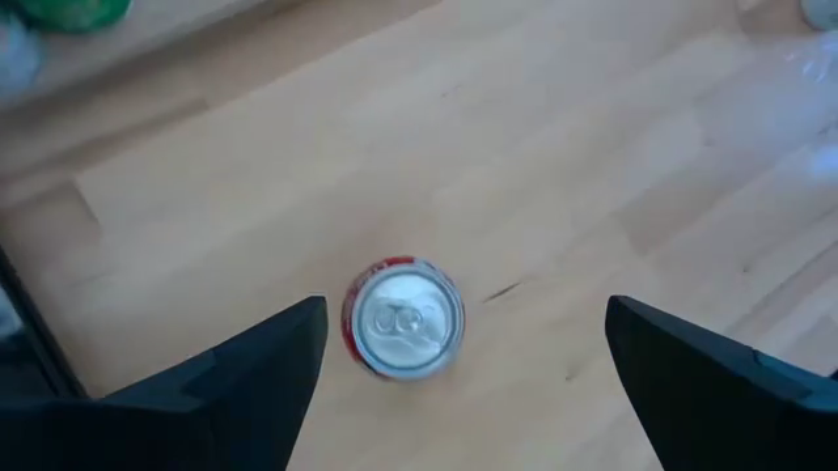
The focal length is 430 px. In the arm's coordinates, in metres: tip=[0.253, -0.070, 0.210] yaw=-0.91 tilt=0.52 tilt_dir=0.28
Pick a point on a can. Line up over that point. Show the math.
Can: at (402, 313)
Where the gripper would land: (403, 305)
Gap right in the picture ≈ 0.000 m
Gap up in the picture ≈ -0.004 m
Picture right, in the arm's axes = (cos(yaw), sin(yaw)) = (cos(-0.91), sin(-0.91)) = (0.614, -0.790)
Picture up, in the arm's axes = (-sin(yaw), cos(yaw)) = (0.790, 0.614)
Move = gap right * picture right + gap up * picture up = 0.000 * (0.614, -0.790) + (-0.004) * (0.790, 0.614) = (-0.003, -0.002) m
New position = tip + move = (0.253, -0.070) + (-0.003, -0.002) = (0.250, -0.072) m
Length of the move = sqrt((-0.003)^2 + (-0.002)^2) = 0.004 m
Lined up already (within 0.02 m)? 0.004 < 0.02, so yes
